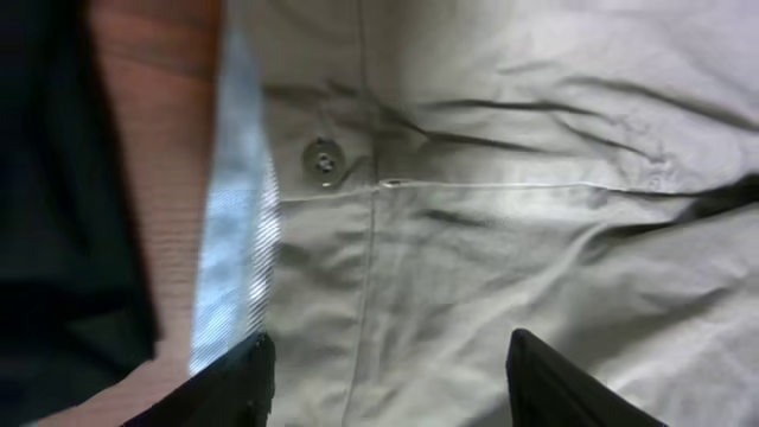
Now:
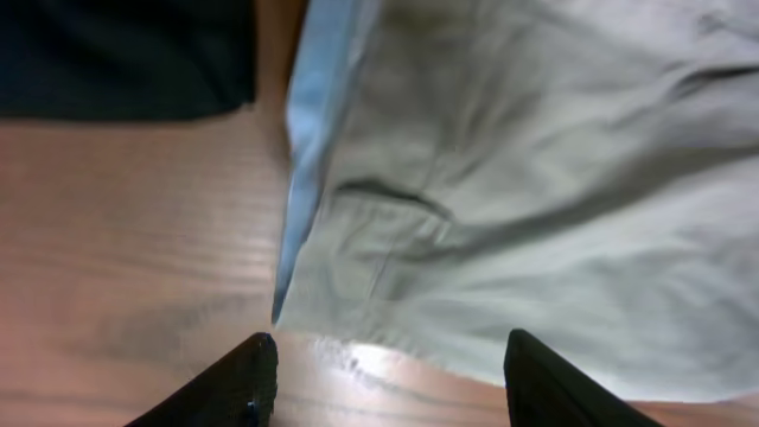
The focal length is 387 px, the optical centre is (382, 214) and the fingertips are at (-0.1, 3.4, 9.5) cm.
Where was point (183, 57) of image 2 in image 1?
[64, 353]
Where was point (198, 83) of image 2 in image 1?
[85, 371]
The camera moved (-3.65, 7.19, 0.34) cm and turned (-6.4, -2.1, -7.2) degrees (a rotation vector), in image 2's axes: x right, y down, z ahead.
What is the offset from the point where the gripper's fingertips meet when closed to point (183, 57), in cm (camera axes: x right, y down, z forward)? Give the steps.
In image 1: (64, 353)
Lens distortion: small
With the camera's turn undone = (64, 353) rotated by (6.4, 2.1, 7.2) degrees = (84, 266)
Parallax in y = 266 − 57 = 209 px
Pixels from centre = 266 − 214 = 52 px
Depth = (focal length × move down − pixels from centre × move ahead) / parallax = (387 × 7.19 − 52 × 0.34) / 209 = (2782.53 − 17.68) / 209 = 2764.85 / 209 = 13.2 cm
Right of the camera = (x − centre x) × depth / focal length = (183 − 382) × 13.2 / 387 = -6.8 cm
Down from the camera = (y − centre y) × depth / focal length = (57 − 214) × 13.2 / 387 = -5.4 cm
From the fingertips = (right, down, depth) − fingertips = (-6.8, -5.4, 13.2) − (-0.1, 3.4, 9.5) = (-6.7, -8.8, 3.7) cm
If I closed now, would that point be between the fingertips? no
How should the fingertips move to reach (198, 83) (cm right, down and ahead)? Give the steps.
In image 1: (85, 371)
Lens distortion: small
With the camera's turn undone = (85, 371) rotated by (6.4, 2.1, 7.2) degrees = (102, 285)
Parallax in y = 285 − 83 = 202 px
Pixels from centre = 285 − 214 = 71 px
Depth = (focal length × move down − pixels from centre × move ahead) / parallax = (387 × 7.19 − 71 × 0.34) / 202 = (2782.53 − 24.14) / 202 = 2758.39 / 202 = 13.7 cm
Right of the camera = (x − centre x) × depth / focal length = (198 − 382) × 13.7 / 387 = -6.5 cm
Down from the camera = (y − centre y) × depth / focal length = (83 − 214) × 13.7 / 387 = -4.6 cm
From the fingertips = (right, down, depth) − fingertips = (-6.5, -4.6, 13.7) − (-0.1, 3.4, 9.5) = (-6.4, -8.0, 4.2) cm
If I closed now, would that point be between the fingertips? no
